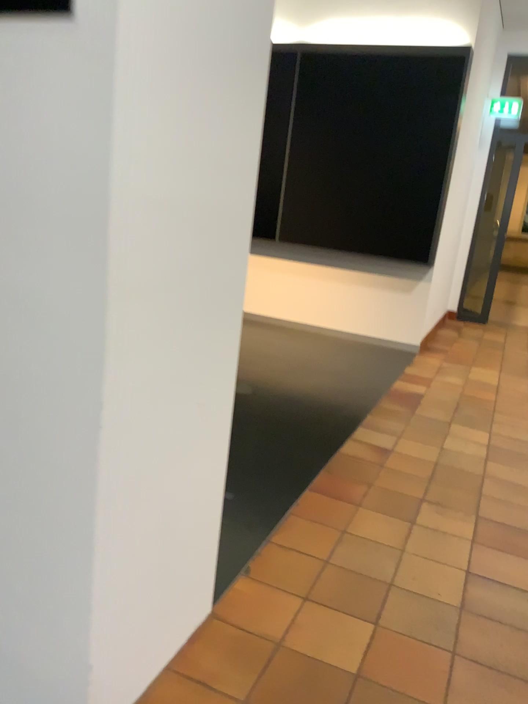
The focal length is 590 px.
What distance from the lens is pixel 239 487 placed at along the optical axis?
8.86ft

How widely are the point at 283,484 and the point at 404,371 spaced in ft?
7.38

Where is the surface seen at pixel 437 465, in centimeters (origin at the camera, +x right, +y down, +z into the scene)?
(93, 65, 314)

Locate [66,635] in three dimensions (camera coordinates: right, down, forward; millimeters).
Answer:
(-434, 642, 1290)

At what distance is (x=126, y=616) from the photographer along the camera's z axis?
1419mm

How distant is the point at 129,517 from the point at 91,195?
0.72 metres

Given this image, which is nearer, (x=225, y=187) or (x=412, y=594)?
(x=225, y=187)

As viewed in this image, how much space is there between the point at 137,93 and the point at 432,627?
5.92ft

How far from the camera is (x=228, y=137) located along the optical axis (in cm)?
139

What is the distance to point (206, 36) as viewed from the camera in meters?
1.22

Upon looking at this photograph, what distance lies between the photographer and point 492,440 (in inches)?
141

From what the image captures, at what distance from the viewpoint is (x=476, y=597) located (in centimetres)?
210

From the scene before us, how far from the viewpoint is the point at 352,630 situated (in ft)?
6.11

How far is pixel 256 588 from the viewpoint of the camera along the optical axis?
2008 millimetres

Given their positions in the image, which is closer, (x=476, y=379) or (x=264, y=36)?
(x=264, y=36)

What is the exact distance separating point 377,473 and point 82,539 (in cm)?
200

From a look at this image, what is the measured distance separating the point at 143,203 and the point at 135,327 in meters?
0.25

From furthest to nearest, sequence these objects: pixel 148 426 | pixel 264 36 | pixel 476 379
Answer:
pixel 476 379 > pixel 264 36 > pixel 148 426

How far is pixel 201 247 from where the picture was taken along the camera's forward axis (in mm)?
1400

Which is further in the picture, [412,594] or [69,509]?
[412,594]

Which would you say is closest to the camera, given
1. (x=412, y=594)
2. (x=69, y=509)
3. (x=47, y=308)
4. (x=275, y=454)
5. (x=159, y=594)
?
(x=47, y=308)

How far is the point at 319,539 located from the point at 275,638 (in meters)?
0.59

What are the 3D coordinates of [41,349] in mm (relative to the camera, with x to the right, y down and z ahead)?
(-437, 10, 1153)
